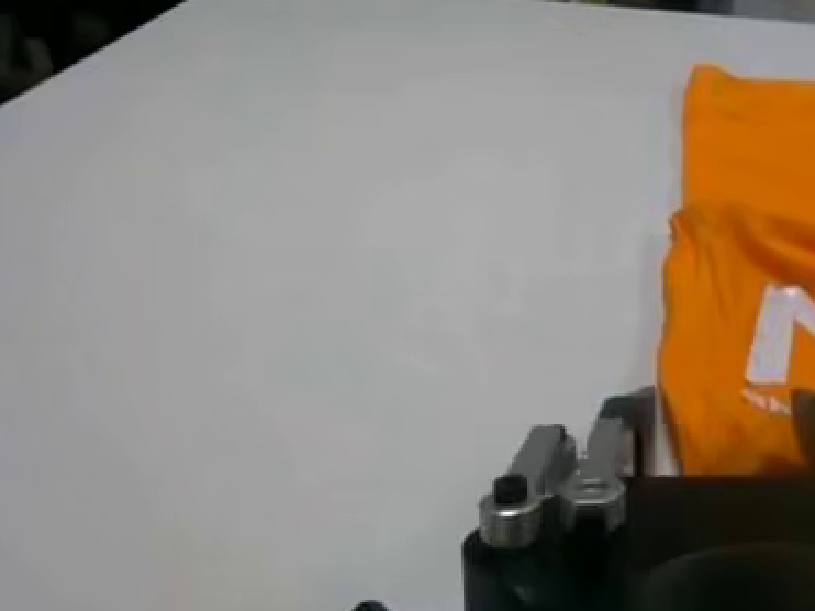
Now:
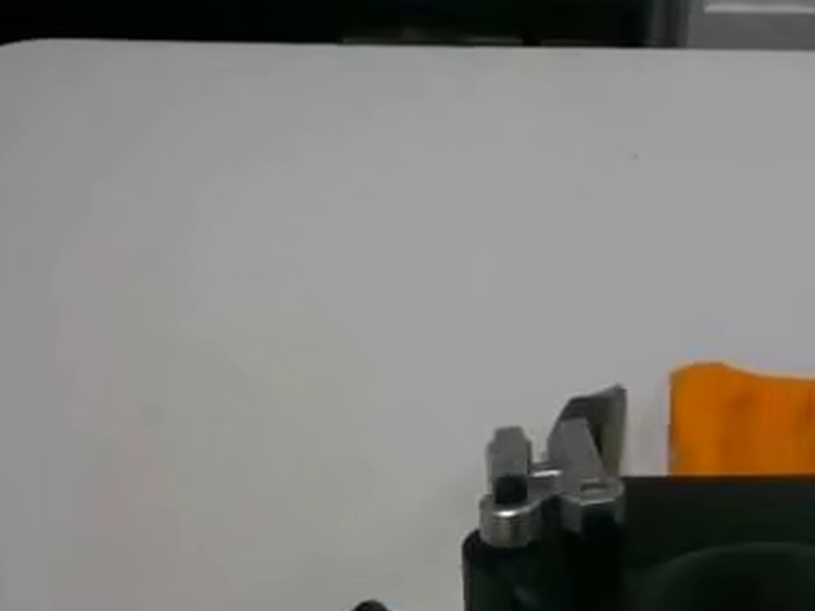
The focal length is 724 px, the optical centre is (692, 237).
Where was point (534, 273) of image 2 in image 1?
[599, 114]
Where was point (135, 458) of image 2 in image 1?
[368, 163]
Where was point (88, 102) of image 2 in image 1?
[303, 11]
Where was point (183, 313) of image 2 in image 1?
[383, 111]
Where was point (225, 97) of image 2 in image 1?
[390, 16]
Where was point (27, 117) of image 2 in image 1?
[267, 16]
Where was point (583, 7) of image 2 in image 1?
hidden
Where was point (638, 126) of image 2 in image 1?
[673, 53]
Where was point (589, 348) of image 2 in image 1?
[632, 148]
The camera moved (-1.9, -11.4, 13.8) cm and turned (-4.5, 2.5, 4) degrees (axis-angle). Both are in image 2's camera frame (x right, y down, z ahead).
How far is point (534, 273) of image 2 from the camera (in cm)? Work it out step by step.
Match in image 1: (599, 114)
Lens distortion: small
Without the rotation = (599, 114) rotated by (4.5, -2.5, -4) degrees = (554, 62)
Shift in y = 62 - 273 = -211 px
Pixels from centre = 62 - 237 = -175 px
Depth = (focal length * move down - pixels from centre * move ahead) / shift = (724 * (-11.4) - (-175) * 13.8) / (-211) = (-8253.6 - (-2415)) / (-211) = -5838.6 / (-211) = 27.7 cm
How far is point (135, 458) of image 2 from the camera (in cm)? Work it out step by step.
Match in image 1: (368, 163)
Lens distortion: too large to triangulate
Depth: about 20.1 cm
